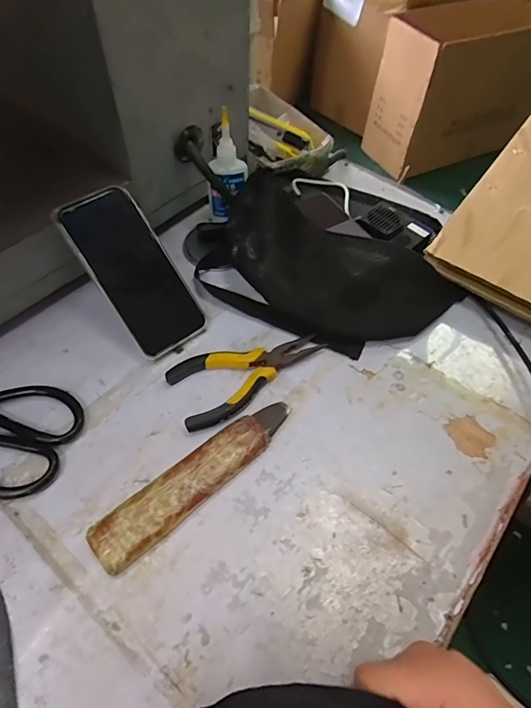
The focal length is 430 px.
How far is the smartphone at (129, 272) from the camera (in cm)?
43.0
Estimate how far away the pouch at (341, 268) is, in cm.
45.6
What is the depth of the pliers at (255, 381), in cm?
42.2
